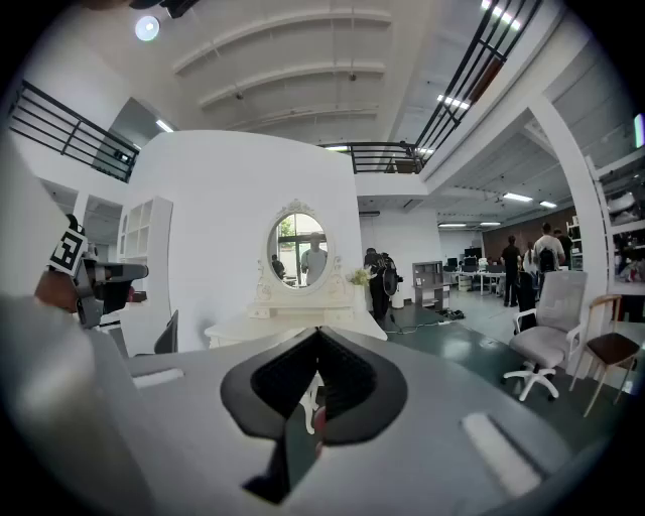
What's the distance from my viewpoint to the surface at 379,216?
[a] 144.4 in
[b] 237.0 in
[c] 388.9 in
a

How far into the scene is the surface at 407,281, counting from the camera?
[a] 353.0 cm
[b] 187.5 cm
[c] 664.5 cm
a

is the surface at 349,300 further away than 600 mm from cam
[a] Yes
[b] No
a

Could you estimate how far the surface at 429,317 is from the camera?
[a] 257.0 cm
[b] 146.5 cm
a

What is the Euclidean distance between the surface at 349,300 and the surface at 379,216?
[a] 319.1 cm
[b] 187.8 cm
a

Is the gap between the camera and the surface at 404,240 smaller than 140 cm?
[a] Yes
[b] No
b

